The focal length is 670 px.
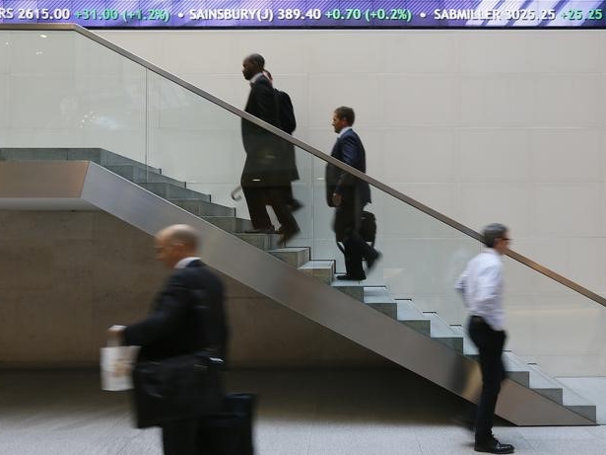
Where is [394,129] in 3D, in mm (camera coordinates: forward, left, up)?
(8026, -1098, 1166)

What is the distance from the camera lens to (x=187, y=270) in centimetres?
344

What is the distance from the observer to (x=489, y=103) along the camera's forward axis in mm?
7977

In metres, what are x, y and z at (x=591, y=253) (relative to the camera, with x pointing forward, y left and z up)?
(7.79, -3.41, -0.30)

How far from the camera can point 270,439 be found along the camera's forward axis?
524cm

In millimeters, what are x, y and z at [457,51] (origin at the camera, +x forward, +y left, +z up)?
(8022, -1855, 2102)

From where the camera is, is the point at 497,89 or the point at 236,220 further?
the point at 497,89

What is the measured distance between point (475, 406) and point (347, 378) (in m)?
2.31

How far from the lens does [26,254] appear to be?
27.4ft

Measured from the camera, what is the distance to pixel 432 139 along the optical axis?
8002 millimetres

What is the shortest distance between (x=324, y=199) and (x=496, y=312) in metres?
1.82

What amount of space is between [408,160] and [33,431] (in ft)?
16.0

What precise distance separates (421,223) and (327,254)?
0.85m

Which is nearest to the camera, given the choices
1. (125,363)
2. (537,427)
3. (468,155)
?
(125,363)

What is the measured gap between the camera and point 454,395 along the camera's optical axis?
6748 mm

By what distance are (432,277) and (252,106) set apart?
2.37 metres

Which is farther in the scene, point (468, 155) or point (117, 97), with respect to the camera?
point (468, 155)

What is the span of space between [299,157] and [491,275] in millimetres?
2004

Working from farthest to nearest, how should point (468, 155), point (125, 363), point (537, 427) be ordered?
point (468, 155) > point (537, 427) > point (125, 363)

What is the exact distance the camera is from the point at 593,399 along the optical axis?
5573 millimetres

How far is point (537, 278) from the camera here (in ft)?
18.5

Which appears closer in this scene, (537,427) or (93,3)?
(537,427)

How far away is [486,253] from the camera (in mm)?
5002
